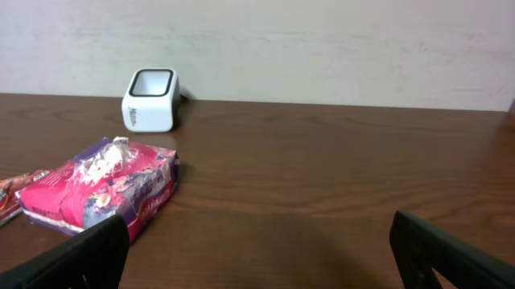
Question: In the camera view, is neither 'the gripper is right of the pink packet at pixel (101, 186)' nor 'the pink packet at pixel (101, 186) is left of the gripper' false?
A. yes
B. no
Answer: A. yes

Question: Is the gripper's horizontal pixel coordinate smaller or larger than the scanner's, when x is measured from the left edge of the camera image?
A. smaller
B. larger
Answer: B. larger

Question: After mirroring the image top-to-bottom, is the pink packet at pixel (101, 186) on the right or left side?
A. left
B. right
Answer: A. left

